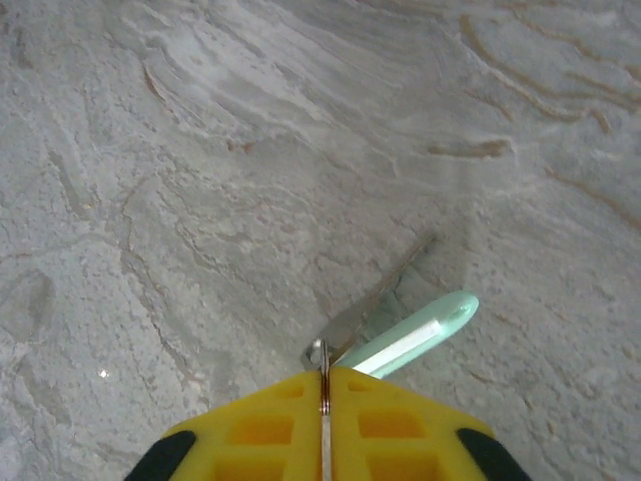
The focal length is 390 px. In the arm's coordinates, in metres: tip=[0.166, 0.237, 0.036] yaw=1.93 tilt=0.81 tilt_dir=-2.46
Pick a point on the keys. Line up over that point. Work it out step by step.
Keys: at (409, 339)
Where the gripper would land: (350, 385)
Offset right in the image ≈ 0.019 m
Offset up in the image ≈ 0.012 m
Image right, in the arm's axes = (cos(yaw), sin(yaw)) = (cos(1.93), sin(1.93)) = (-0.352, 0.936)
Image up, in the arm's axes = (-sin(yaw), cos(yaw)) = (-0.936, -0.352)
Move = offset right × image right + offset up × image up = 0.019 × (-0.352, 0.936) + 0.012 × (-0.936, -0.352) = (-0.018, 0.014) m
New position = tip + move = (0.166, 0.237) + (-0.018, 0.014) = (0.148, 0.251) m
Distance to move = √((-0.018)² + 0.014²) = 0.023 m
Lined up to begin with (within 0.02 m)? 0.023 ≥ 0.02, so no
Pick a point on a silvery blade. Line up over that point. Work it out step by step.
Silvery blade: at (373, 297)
Where the gripper would land: (350, 385)
Offset right in the image ≈ 0.009 m
Offset up in the image ≈ 0.026 m
Image right, in the arm's axes = (cos(yaw), sin(yaw)) = (cos(1.93), sin(1.93)) = (-0.352, 0.936)
Image up, in the arm's axes = (-sin(yaw), cos(yaw)) = (-0.936, -0.352)
Move = offset right × image right + offset up × image up = 0.009 × (-0.352, 0.936) + 0.026 × (-0.936, -0.352) = (-0.028, -0.001) m
New position = tip + move = (0.166, 0.237) + (-0.028, -0.001) = (0.138, 0.236) m
Distance to move = √((-0.028)² + (-0.001)²) = 0.028 m
Lined up to begin with (within 0.02 m)? 0.028 ≥ 0.02, so no
